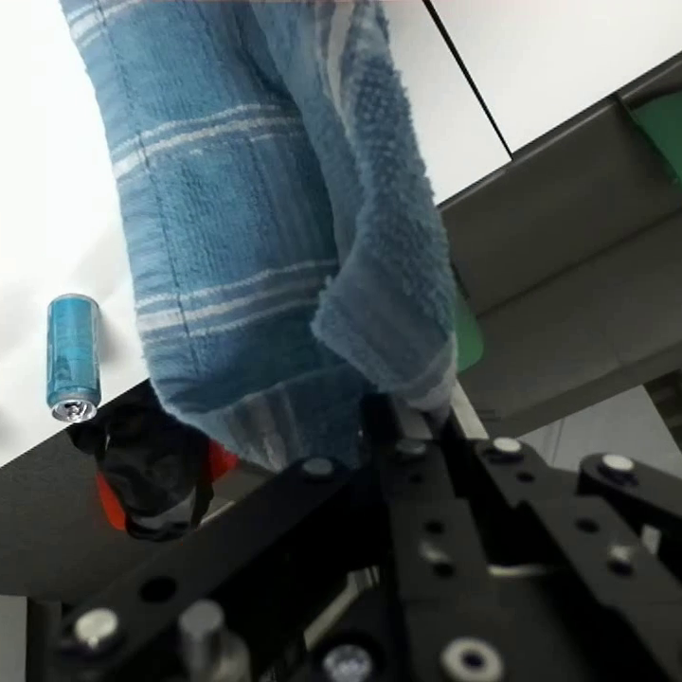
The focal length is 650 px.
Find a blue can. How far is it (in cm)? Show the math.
Location: (74, 315)
Opposite edges: (73, 294), (73, 422)
Apparent size = 422 − 294 = 128 px
Actual size ≈ 17.4 cm
Depth = focal length × actual size ÷ apparent size = 650 × 17.4 ÷ 128 = 88.4 cm
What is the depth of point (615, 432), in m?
2.195
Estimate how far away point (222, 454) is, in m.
1.407
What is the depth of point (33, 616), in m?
4.539
